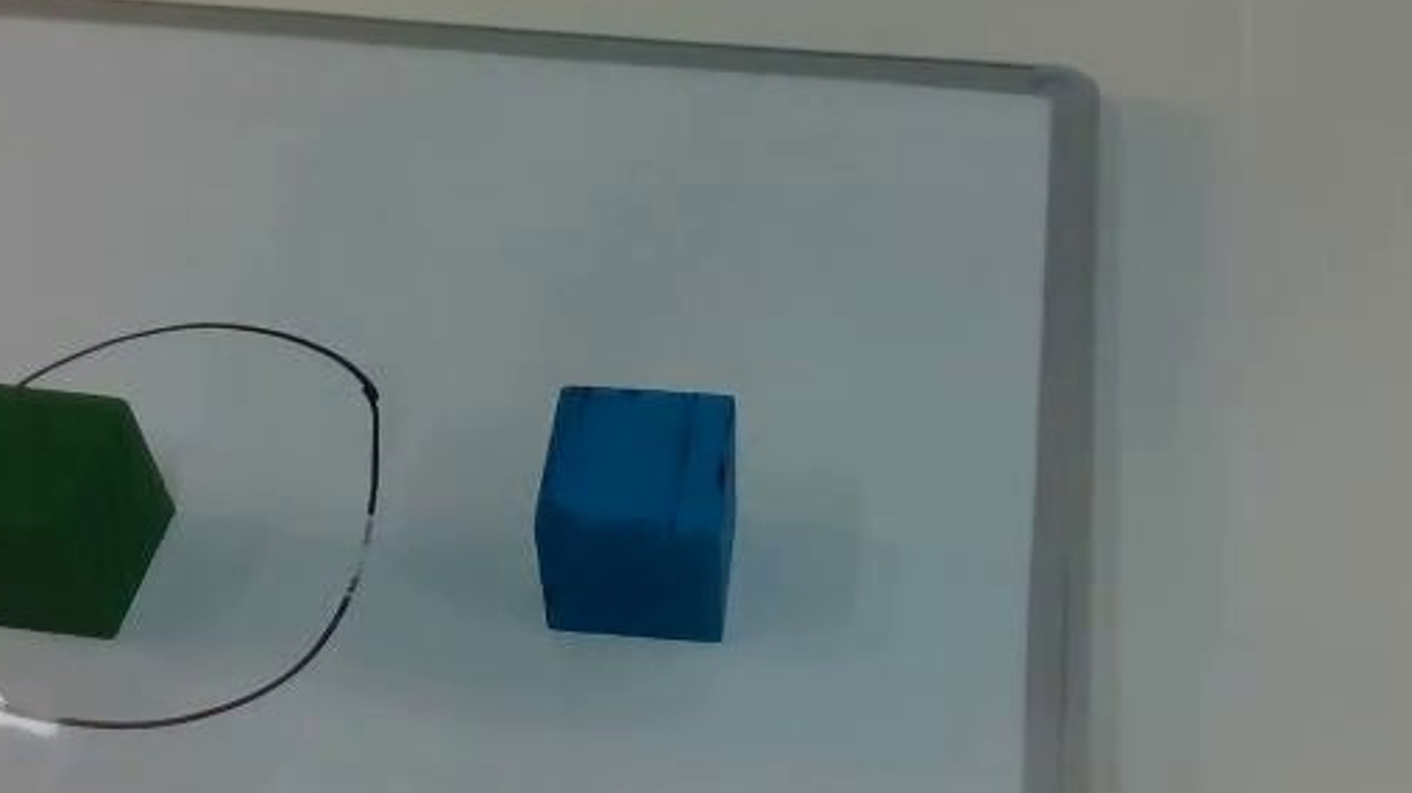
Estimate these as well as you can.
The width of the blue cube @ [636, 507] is 0.050 m.
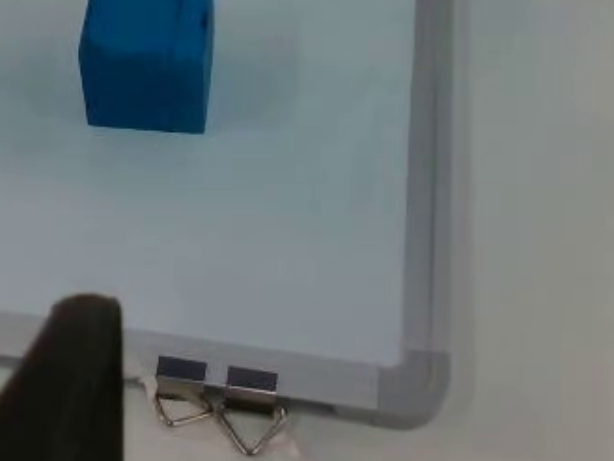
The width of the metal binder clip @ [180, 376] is 0.017 m.
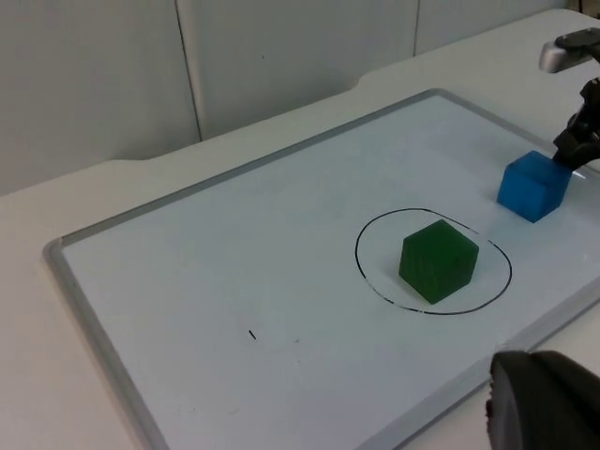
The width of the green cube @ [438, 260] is 0.071 m.
